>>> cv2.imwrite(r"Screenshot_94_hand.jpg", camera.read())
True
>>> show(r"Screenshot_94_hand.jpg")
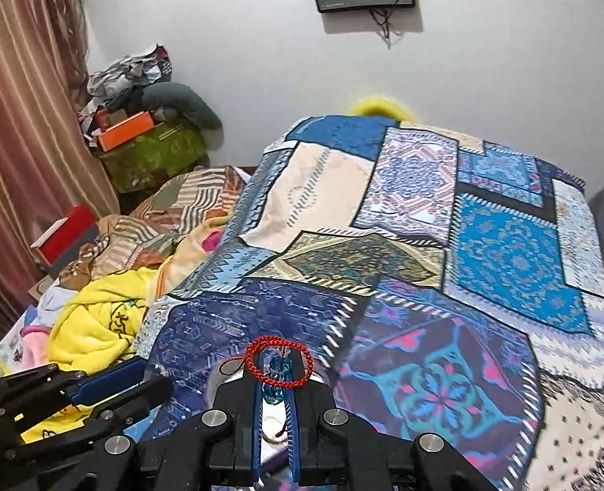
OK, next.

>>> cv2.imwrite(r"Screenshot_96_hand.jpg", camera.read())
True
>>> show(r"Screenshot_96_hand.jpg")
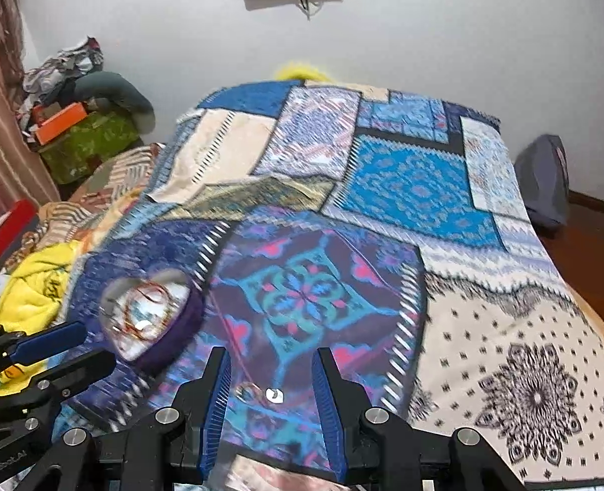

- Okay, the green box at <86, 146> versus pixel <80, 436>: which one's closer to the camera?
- Pixel <80, 436>.
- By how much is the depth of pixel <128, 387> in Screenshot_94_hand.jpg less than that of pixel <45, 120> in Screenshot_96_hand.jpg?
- 91.1 cm.
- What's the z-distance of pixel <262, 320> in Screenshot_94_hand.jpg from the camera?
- 30.3 cm.
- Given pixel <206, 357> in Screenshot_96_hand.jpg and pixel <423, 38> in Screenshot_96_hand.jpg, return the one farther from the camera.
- Pixel <423, 38> in Screenshot_96_hand.jpg.
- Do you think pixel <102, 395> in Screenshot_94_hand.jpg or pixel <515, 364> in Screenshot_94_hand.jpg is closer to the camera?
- Pixel <102, 395> in Screenshot_94_hand.jpg.
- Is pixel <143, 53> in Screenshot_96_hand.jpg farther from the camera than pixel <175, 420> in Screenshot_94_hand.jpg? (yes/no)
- Yes.
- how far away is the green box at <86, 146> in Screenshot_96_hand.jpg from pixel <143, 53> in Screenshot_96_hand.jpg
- 58.2 cm.
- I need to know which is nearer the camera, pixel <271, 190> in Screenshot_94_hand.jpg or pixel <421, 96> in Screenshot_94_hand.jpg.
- Pixel <271, 190> in Screenshot_94_hand.jpg.
